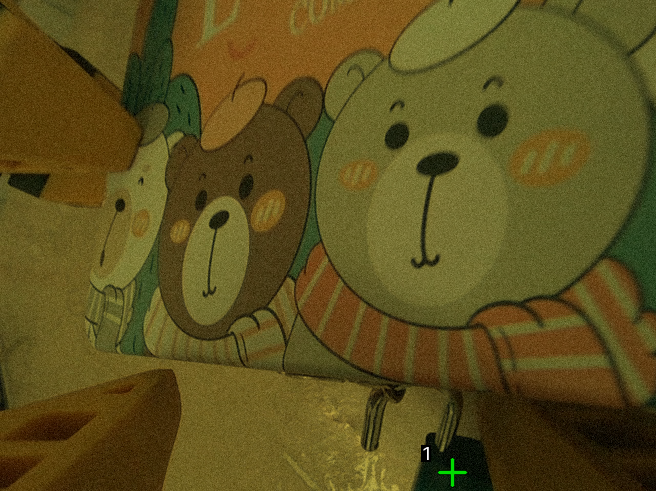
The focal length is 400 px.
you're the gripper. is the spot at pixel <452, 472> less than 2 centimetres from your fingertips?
no
